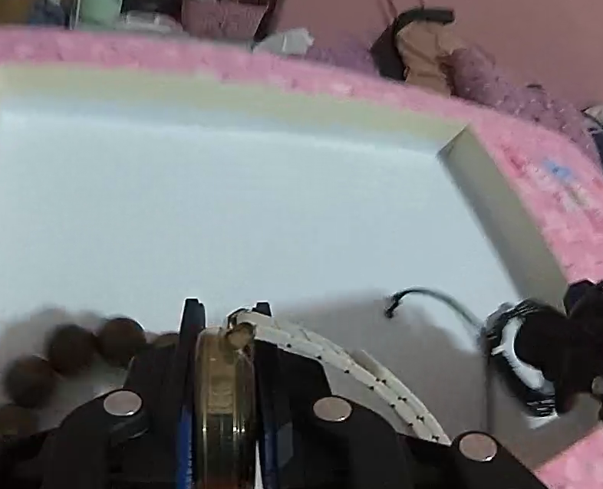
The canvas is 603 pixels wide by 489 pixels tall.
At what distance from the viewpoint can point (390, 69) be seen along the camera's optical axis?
1067 mm

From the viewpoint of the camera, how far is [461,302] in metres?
0.263

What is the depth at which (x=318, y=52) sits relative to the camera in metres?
0.994

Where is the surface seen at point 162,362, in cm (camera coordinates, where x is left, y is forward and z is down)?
(2.7, 8.8, 2.4)

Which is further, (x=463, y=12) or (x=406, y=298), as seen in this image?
(x=463, y=12)

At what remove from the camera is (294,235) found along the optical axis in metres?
0.247

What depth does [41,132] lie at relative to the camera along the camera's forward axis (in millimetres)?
223

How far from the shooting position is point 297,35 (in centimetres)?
94.9

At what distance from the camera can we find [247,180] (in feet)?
0.848

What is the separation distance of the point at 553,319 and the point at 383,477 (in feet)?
0.399

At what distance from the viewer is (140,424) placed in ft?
0.235

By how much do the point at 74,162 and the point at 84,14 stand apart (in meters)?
0.870

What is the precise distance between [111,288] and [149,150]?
0.091m

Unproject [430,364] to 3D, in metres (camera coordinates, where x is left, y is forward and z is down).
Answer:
(-0.065, 0.226, 0.060)

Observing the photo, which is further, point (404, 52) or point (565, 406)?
point (404, 52)

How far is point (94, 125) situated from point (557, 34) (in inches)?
61.28

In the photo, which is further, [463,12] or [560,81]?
[560,81]

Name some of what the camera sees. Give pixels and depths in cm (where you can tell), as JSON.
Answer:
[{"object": "gold watch", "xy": [222, 424], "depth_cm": 8.1}, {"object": "white braided strap", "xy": [371, 378]}, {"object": "white tray", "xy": [226, 201], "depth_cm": 24.3}, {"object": "brown bead bracelet", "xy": [72, 363]}]
